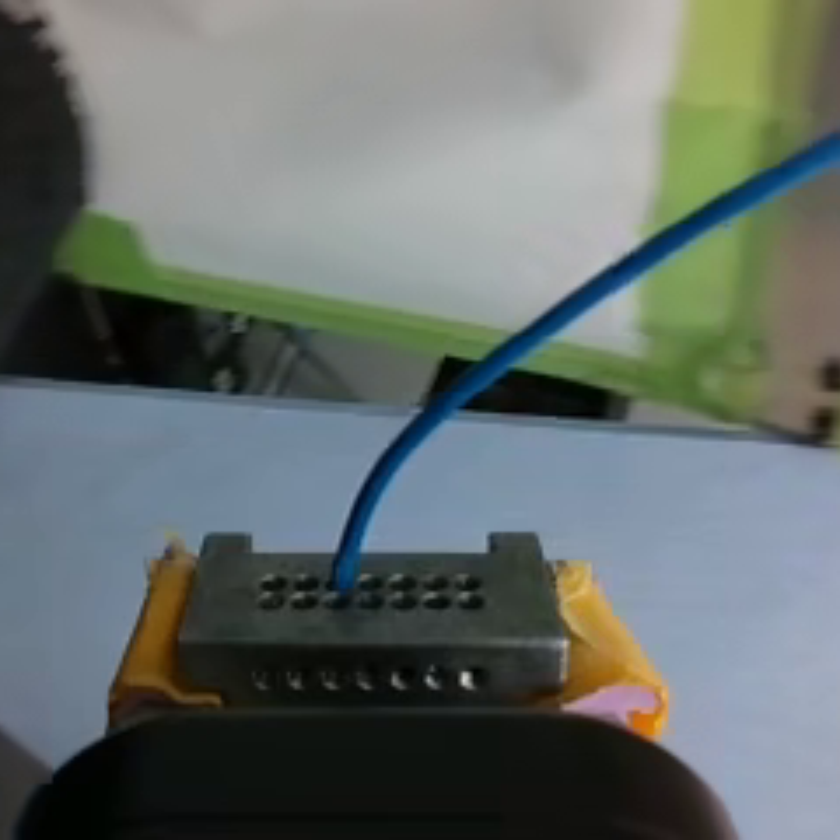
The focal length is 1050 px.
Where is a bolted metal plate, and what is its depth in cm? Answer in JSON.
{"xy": [442, 638], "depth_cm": 10.9}
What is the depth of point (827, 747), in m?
0.59
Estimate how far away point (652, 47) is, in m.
0.32
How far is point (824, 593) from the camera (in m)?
0.49
